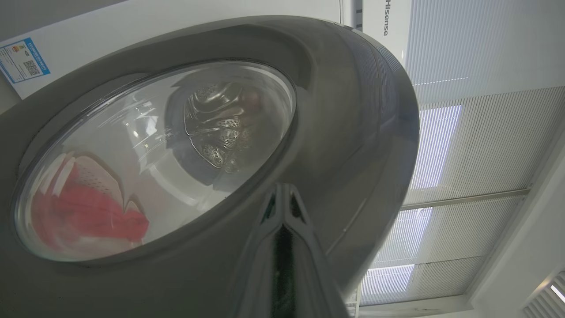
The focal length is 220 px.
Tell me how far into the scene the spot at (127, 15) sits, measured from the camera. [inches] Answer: 13.5 inches
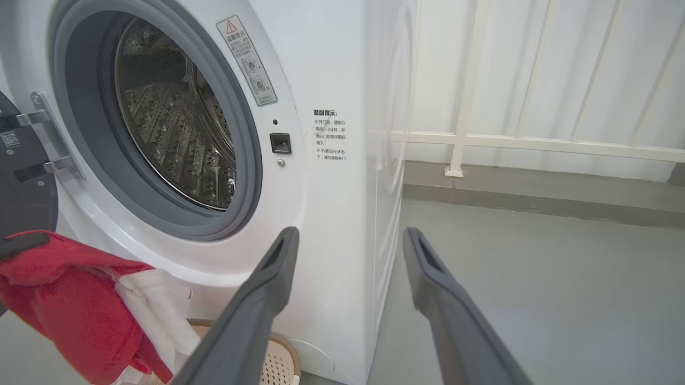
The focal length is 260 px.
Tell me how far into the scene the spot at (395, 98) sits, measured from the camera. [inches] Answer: 13.7 inches
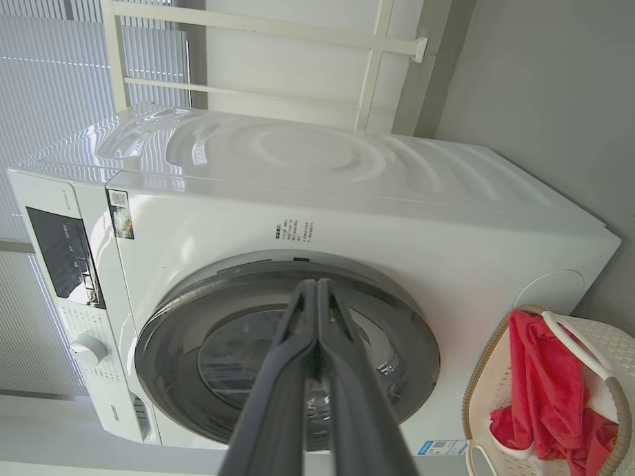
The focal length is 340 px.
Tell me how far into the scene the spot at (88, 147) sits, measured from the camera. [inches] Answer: 18.5 inches
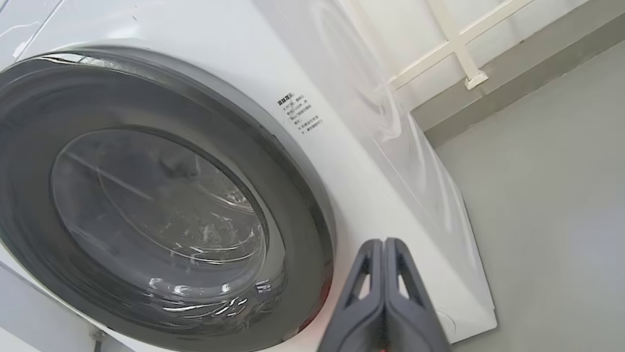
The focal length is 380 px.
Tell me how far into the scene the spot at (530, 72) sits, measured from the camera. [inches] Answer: 39.3 inches
